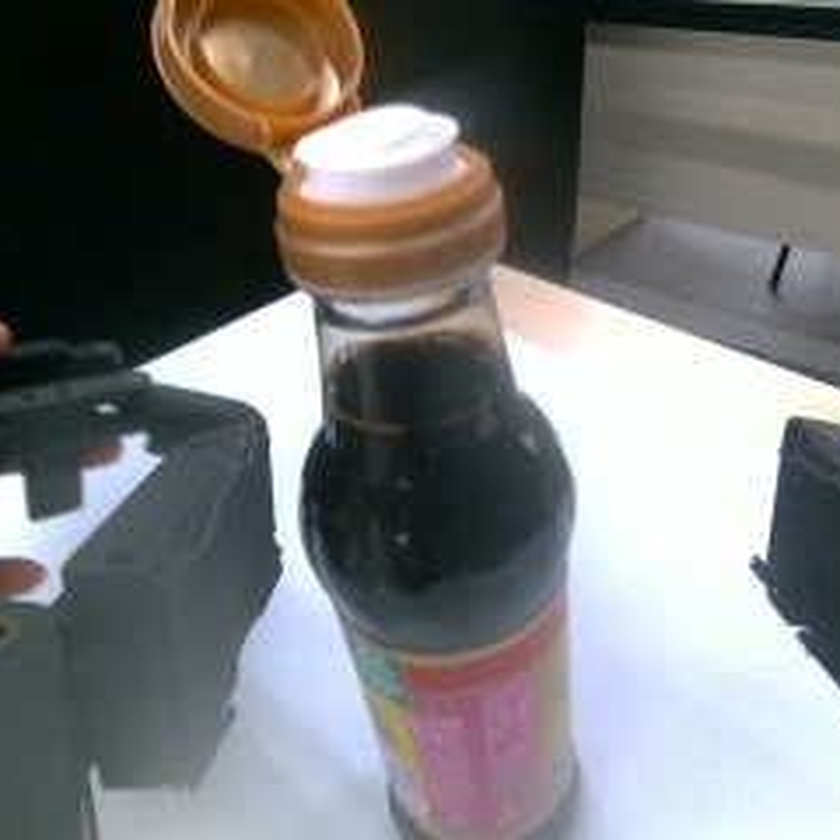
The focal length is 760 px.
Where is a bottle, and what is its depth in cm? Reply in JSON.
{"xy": [435, 488], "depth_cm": 15.3}
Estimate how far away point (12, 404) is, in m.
0.22
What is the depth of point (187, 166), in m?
1.03
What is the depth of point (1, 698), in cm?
5.6
